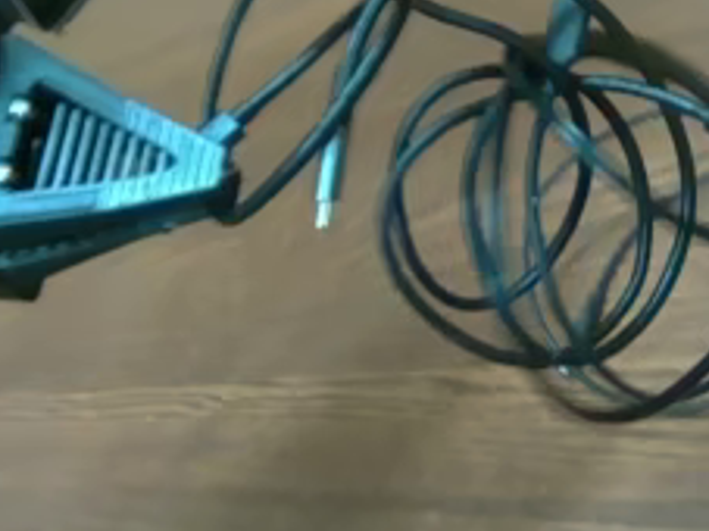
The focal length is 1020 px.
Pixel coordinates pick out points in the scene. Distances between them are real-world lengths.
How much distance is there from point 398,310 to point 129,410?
0.239 m

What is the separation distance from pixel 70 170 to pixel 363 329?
0.341 meters

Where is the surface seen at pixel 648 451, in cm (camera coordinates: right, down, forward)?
(13.7, 8.6, 46.6)

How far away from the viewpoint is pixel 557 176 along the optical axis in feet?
1.936

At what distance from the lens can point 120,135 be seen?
12.37 inches

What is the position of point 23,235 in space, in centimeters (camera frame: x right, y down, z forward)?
(-9.7, -0.9, 30.9)

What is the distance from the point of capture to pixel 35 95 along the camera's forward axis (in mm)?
312

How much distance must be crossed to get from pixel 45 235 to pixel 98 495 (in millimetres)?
451

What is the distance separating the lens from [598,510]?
468 millimetres

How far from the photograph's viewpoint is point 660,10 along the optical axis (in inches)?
23.74

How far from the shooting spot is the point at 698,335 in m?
0.477

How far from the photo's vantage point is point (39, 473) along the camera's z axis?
783 millimetres

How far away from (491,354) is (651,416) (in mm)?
99

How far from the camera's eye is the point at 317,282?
2.248 ft

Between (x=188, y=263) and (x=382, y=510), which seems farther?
(x=188, y=263)

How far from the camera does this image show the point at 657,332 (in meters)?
0.493

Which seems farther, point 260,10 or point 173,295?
point 260,10

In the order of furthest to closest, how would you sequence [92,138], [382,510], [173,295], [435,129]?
[173,295], [435,129], [382,510], [92,138]

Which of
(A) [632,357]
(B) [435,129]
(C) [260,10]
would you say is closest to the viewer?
(A) [632,357]

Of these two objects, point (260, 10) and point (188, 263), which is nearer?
point (188, 263)

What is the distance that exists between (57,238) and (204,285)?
1.485ft

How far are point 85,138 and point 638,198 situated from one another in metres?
0.305

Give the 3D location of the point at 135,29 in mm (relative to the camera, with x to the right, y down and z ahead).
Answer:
(-216, -236, 1025)
